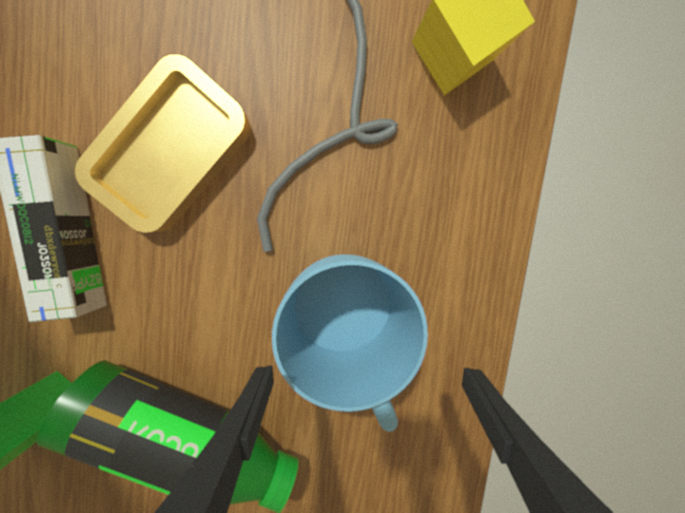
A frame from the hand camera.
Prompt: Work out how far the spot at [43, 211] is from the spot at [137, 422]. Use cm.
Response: 12.6 centimetres

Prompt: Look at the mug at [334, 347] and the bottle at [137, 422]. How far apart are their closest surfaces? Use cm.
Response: 5.8 centimetres

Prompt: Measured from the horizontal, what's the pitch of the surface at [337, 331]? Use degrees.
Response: 0 deg

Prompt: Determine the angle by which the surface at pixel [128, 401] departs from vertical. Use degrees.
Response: 29 deg

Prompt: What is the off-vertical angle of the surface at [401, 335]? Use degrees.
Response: 4 deg

